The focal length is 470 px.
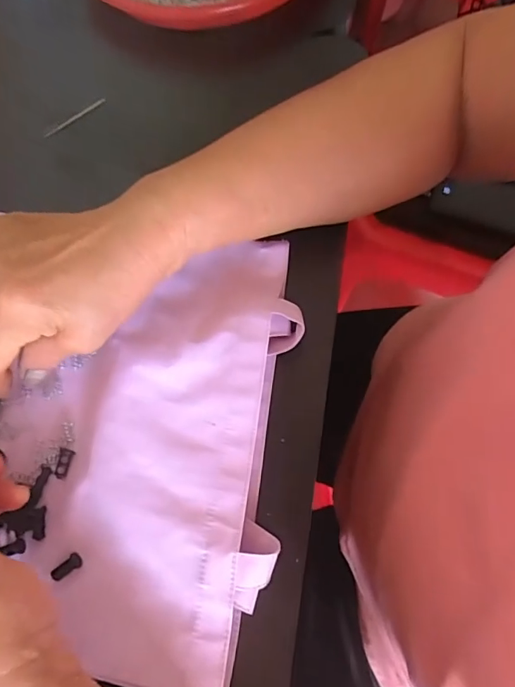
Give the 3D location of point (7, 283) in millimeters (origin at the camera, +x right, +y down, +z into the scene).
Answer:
(-116, -28, 210)

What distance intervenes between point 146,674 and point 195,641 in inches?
1.26

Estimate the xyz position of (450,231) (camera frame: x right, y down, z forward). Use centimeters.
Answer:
(24.3, -14.3, 62.4)

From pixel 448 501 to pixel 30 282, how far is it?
9.27 inches

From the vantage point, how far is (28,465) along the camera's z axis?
269 mm

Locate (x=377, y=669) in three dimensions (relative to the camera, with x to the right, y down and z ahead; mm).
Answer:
(91, 252, 375)

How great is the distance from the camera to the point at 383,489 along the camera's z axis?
0.313m

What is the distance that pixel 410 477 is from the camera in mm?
287

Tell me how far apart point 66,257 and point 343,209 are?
168 mm

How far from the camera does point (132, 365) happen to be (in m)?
0.270

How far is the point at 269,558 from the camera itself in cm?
23.4

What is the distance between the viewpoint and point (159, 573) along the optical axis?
0.777ft

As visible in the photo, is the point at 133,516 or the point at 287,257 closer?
the point at 133,516

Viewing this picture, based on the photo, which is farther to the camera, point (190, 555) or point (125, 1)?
point (125, 1)

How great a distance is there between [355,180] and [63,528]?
0.258 meters

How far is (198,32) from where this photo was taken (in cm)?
38.8

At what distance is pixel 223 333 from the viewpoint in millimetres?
273

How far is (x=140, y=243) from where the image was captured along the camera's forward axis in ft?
0.785

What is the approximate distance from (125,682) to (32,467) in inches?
4.81

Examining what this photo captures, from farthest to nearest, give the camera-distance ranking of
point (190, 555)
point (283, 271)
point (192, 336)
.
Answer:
point (283, 271) → point (192, 336) → point (190, 555)

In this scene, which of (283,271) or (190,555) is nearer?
(190,555)

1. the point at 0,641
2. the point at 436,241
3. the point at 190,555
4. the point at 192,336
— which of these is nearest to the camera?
the point at 0,641

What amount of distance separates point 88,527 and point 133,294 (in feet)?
0.419
